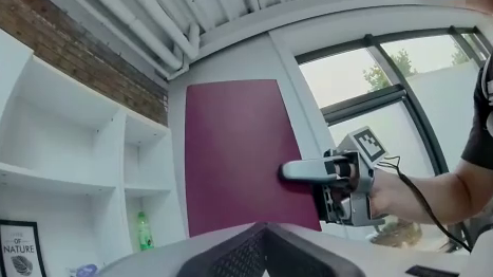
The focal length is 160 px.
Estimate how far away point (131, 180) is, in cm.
69.7
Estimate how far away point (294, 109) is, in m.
1.057
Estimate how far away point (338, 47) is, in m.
1.481
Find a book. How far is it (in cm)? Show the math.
Position in the image: (238, 157)
Edge pixels: (184, 160), (299, 154)
Size in pixels = √((299 − 184)² + (160 − 154)²) = 115 px
Real size ≈ 15.8 cm
Distance from the camera = focal length × real size ÷ size in pixels = 160 × 15.8 ÷ 115 = 22.0 cm
